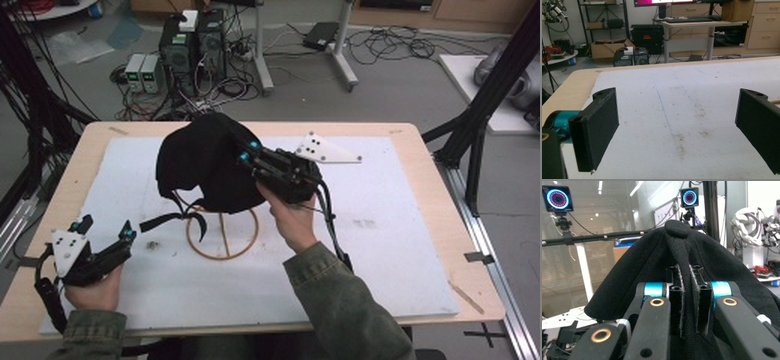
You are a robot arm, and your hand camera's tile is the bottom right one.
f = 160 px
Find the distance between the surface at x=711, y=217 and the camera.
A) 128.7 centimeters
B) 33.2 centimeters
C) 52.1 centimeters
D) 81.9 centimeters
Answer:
A
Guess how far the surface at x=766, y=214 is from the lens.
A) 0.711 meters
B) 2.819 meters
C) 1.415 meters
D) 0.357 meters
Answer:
B
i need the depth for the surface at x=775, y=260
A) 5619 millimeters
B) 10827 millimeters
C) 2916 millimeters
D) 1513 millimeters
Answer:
C
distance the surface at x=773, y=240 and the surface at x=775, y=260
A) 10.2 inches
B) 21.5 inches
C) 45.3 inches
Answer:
B
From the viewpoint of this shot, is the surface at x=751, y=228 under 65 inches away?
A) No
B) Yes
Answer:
A
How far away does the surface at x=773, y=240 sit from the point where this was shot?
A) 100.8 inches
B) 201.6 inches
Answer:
A
